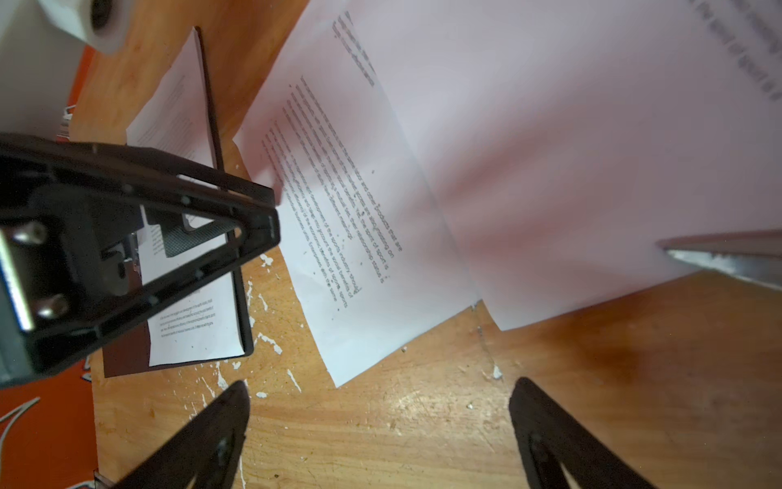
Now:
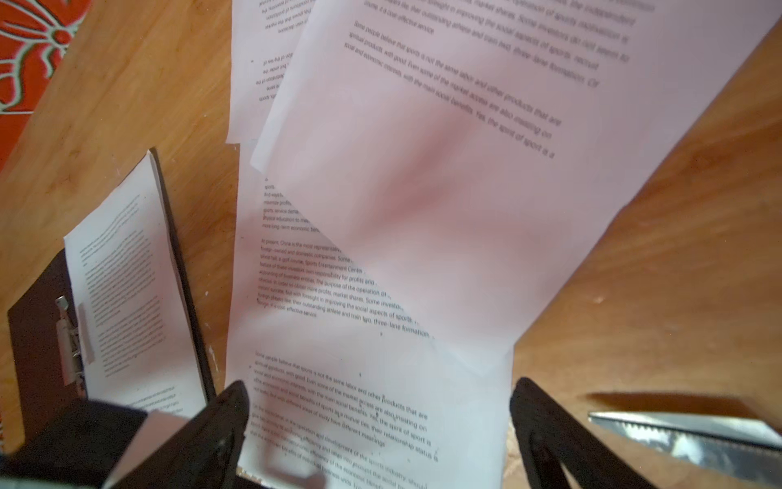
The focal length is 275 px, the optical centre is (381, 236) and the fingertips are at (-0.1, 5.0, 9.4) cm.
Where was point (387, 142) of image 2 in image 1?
out of view
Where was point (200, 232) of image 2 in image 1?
[234, 107]
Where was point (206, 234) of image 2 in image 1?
[239, 107]
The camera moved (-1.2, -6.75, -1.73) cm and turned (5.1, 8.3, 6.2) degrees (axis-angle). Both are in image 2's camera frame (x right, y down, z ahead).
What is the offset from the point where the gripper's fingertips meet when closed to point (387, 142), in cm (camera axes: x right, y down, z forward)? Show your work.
In image 1: out of view, so can't triangulate
Depth by eye ~ 16.6 cm
Right of the camera ~ 0.3 cm
Down from the camera ~ -5.3 cm
Offset = (right, down, depth) - fingertips = (0.3, -5.3, 16.6) - (-0.1, 5.0, 9.4) = (0.4, -10.3, 7.2) cm
Between the fingers? no
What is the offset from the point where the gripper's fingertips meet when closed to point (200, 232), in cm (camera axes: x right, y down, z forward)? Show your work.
In image 1: (234, 107)
Lens distortion: small, but non-square pixels can throw off triangulation
Depth by eye ~ 24.5 cm
Right of the camera = (x - centre x) * depth / focal length = (200 - 381) * 24.5 / 275 = -16.1 cm
Down from the camera = (y - centre y) * depth / focal length = (232 - 236) * 24.5 / 275 = -0.4 cm
Offset = (right, down, depth) - fingertips = (-16.1, -0.4, 24.5) - (-0.1, 5.0, 9.4) = (-16.0, -5.4, 15.1) cm
Between the fingers? no
